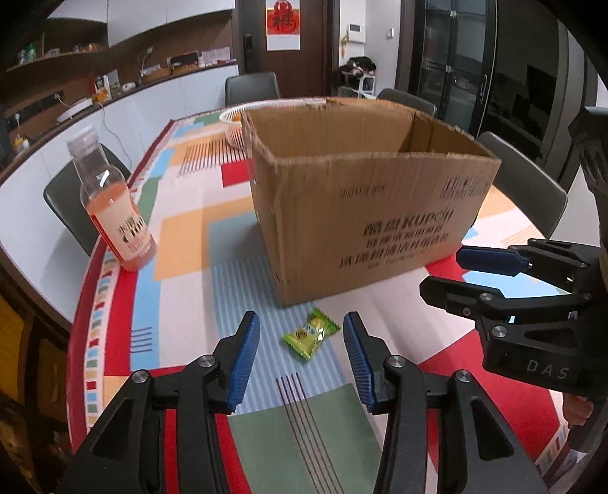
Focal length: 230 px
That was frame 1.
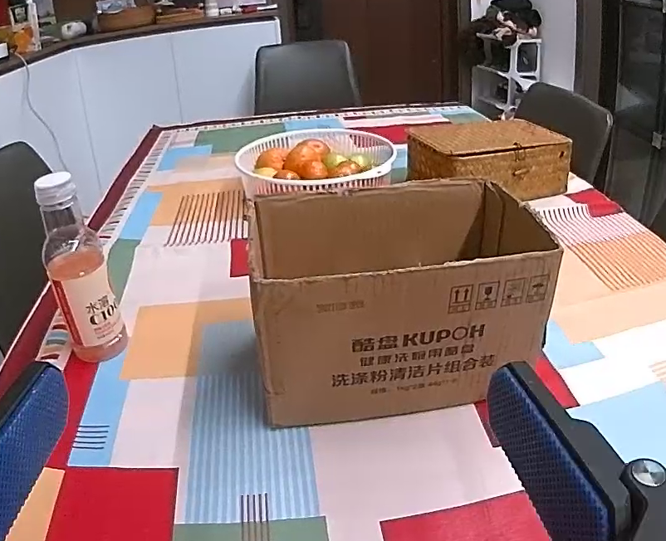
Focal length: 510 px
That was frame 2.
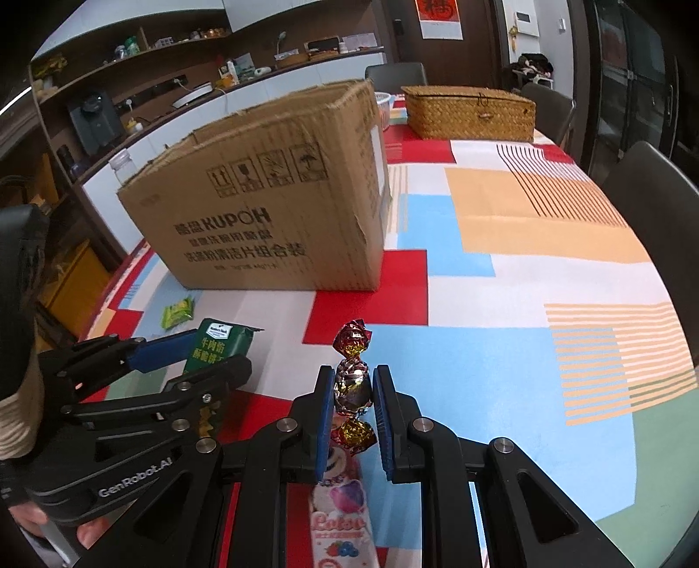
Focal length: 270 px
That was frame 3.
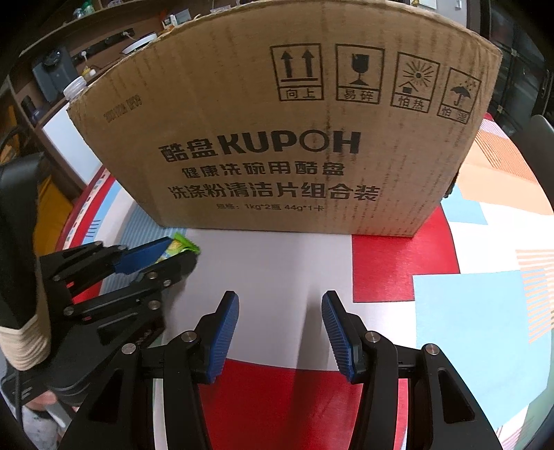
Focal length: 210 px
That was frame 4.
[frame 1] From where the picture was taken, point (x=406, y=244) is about 19.9 centimeters away.
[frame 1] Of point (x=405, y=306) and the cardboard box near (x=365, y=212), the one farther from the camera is point (x=405, y=306).
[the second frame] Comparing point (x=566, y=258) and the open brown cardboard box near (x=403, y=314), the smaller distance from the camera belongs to the open brown cardboard box near (x=403, y=314).
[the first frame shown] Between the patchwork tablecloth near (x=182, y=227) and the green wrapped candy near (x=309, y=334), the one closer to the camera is the green wrapped candy.
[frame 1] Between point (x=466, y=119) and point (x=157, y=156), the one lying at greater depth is point (x=466, y=119).
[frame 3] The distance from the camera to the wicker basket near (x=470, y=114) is 36.4 centimeters.
